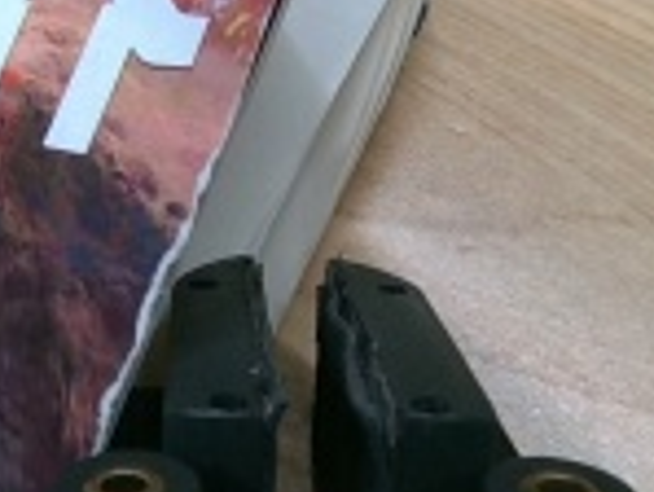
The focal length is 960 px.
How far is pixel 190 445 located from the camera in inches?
2.86

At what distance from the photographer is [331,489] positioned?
8.9 cm

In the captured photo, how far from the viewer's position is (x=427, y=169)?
0.130 m

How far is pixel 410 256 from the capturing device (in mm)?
124

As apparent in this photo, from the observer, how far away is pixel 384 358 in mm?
81

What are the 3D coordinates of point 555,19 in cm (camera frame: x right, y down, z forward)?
(3.1, -3.1, 14.1)

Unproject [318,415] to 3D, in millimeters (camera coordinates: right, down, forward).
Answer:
(-1, 17, 94)

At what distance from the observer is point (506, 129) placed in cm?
13.2

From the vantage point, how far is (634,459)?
10.9 cm

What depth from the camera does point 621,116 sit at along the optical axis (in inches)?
5.19

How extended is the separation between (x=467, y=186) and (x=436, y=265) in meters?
0.012

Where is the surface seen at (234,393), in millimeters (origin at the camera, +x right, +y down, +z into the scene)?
(-7, 12, 75)

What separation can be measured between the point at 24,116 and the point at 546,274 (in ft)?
0.214

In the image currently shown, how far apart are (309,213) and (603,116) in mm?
48

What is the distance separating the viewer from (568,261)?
122 millimetres
